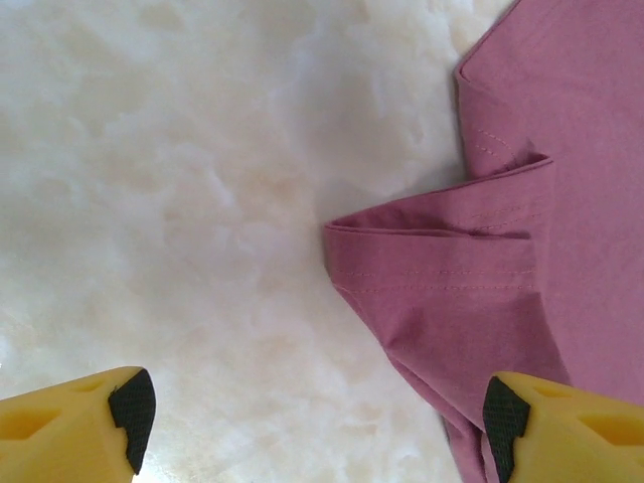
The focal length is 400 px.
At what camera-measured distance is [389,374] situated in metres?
0.172

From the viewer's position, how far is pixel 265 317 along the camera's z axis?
0.152 meters

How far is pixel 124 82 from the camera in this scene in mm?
133

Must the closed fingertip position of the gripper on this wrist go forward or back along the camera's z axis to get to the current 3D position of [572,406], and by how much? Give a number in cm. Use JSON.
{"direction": "back", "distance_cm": 2.2}

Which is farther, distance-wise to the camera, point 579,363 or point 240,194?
point 579,363

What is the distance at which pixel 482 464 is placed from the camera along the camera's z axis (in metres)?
0.180

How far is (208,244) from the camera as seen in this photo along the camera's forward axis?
0.144 metres

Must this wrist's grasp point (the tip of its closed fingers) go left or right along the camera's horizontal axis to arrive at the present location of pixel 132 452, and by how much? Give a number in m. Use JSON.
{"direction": "left", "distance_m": 0.041}

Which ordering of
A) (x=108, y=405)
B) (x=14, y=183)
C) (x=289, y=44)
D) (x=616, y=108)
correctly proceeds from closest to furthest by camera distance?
(x=108, y=405) → (x=14, y=183) → (x=289, y=44) → (x=616, y=108)

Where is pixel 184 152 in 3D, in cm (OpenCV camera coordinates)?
(-4.6, -3.3, 14.0)

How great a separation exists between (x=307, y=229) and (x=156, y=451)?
9.7cm

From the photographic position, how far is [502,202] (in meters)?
0.177

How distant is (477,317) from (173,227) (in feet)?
0.412

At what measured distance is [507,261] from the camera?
0.548 feet

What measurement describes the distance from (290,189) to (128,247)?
2.43 inches

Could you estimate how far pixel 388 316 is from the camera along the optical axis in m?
0.156

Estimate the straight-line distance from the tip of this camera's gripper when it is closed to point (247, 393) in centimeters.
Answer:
6.6

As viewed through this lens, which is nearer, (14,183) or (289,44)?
(14,183)

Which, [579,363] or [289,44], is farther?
[579,363]

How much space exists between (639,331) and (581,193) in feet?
0.310

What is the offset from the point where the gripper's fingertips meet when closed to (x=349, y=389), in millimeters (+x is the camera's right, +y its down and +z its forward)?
(14, 26, 71)

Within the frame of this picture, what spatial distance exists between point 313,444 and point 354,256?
79mm

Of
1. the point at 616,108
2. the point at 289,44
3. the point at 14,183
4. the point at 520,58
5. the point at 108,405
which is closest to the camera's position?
the point at 108,405

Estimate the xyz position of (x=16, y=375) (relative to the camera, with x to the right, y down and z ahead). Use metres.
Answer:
(-0.095, 0.042, 0.124)

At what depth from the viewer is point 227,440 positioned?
0.148 meters

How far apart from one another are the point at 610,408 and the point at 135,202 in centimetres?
13.9

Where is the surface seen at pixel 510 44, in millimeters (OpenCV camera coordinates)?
(96, -98, 192)
